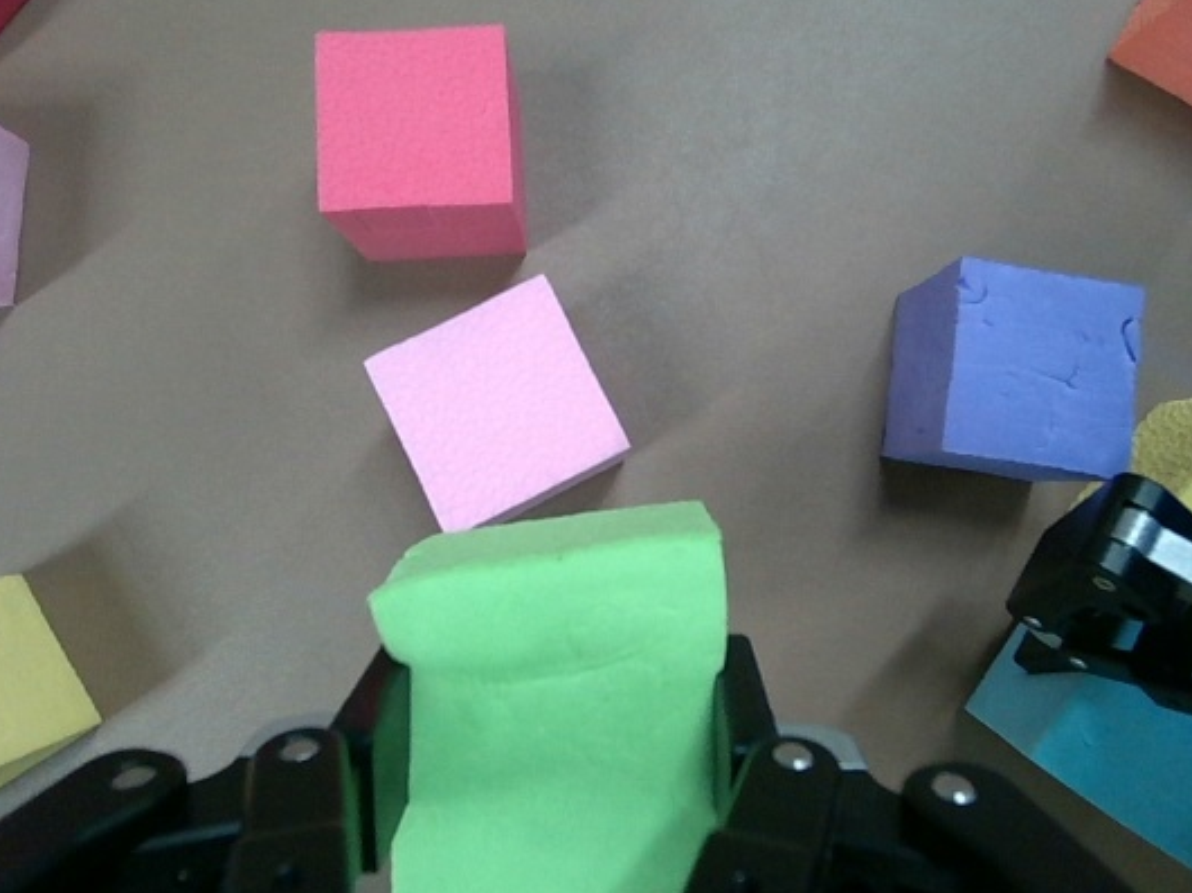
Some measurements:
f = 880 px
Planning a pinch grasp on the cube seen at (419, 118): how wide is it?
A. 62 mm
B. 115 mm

A

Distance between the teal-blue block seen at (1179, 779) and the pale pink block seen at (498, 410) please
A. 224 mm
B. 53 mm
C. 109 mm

A

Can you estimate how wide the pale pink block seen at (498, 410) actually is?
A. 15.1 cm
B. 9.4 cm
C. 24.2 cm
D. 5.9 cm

D

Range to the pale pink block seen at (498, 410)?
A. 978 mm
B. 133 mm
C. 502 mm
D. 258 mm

D

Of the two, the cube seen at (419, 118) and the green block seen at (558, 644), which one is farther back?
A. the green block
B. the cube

B

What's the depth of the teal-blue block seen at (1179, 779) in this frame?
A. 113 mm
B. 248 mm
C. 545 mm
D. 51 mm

B

